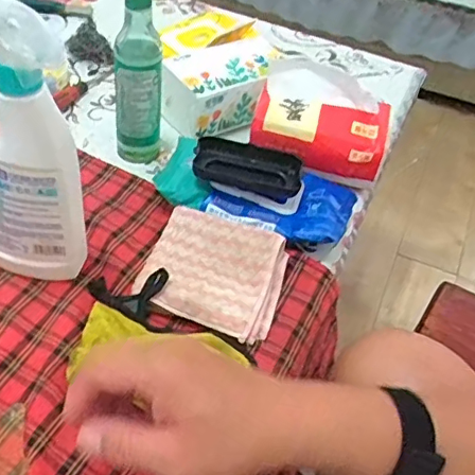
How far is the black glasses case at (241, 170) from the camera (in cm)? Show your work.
Edge pixels: (194, 156), (301, 182)
True span ≈ 11.4 cm
Span in the image = sqrt((301 - 194)^2 + (182 - 156)^2) = 110 px
Focal length ≈ 600 px
Depth = focal length * true span / span in the image = 600 * 11.4 / 110 = 62.2 cm
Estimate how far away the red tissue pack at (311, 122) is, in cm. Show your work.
Edge pixels: (259, 97), (388, 143)
True span ≈ 15.3 cm
Span in the image = sqrt((388 - 259)^2 + (143 - 97)^2) = 137 px
Depth = focal length * true span / span in the image = 600 * 15.3 / 137 = 67.0 cm
